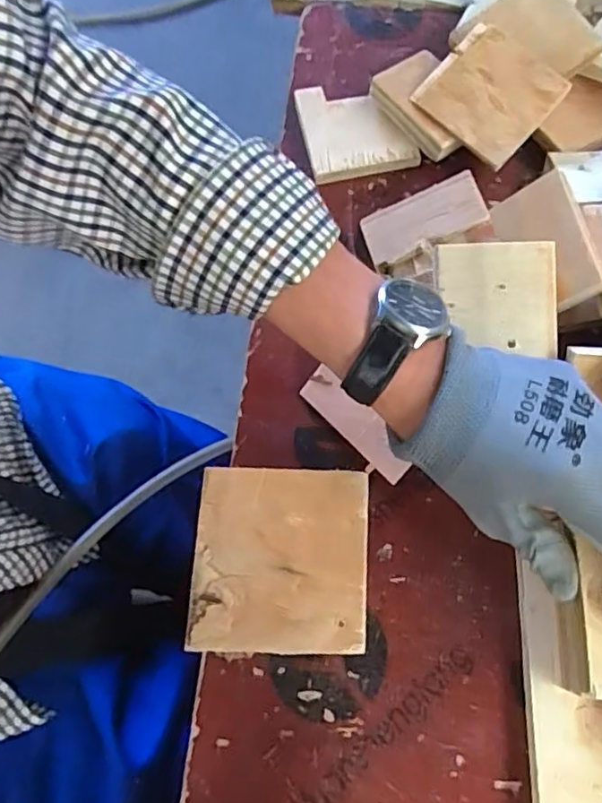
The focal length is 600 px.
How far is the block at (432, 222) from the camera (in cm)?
43.0
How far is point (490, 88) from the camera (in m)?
0.46
